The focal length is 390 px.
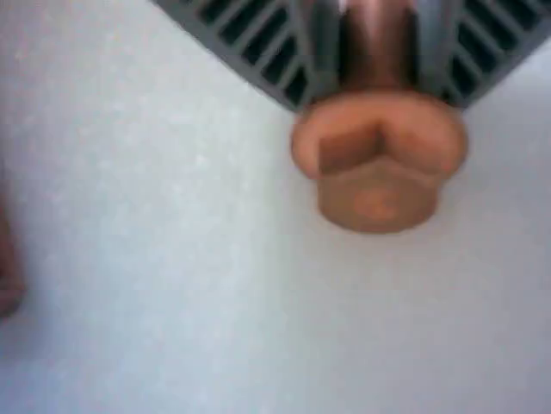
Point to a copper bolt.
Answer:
[380,169]

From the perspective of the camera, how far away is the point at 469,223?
0.15 meters

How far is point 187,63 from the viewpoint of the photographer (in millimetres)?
125

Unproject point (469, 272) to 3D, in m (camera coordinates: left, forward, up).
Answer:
(-0.077, 0.154, -0.026)

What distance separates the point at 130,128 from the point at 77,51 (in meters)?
0.03

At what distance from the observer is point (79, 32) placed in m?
0.12

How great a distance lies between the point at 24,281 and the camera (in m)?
0.16

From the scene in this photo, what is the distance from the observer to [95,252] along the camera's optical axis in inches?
6.03

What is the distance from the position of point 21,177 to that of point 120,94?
49 mm

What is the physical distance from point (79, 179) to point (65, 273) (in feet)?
0.14

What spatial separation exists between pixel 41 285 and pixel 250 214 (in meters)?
0.09

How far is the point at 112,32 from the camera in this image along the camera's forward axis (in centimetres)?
12.2

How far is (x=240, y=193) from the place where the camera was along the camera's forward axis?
0.14m

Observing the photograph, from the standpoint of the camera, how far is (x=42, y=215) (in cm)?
14.7

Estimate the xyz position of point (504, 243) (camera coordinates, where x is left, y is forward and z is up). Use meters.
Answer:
(-0.087, 0.149, -0.014)
